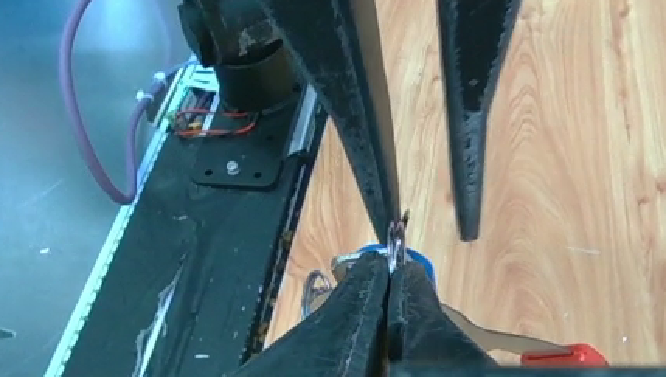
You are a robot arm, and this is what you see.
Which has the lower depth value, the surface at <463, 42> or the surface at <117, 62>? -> The surface at <463, 42>
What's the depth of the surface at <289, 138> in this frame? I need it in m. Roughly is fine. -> 0.56 m
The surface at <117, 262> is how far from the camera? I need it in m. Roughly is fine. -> 0.51 m
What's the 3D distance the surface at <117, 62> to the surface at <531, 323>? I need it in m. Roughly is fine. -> 0.45 m
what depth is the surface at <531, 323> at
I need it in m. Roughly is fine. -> 0.43 m
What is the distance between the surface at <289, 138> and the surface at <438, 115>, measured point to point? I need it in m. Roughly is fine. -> 0.13 m
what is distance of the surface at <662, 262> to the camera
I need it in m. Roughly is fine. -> 0.44 m
